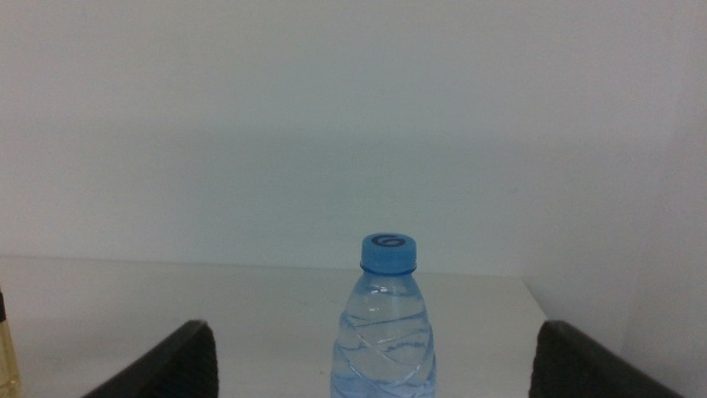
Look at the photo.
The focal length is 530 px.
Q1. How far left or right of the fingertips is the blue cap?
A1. right: 1.6 centimetres

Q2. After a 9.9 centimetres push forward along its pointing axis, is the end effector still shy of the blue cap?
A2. yes

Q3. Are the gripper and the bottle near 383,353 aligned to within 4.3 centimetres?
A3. no

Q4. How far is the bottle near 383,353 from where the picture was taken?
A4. approx. 29.9 centimetres

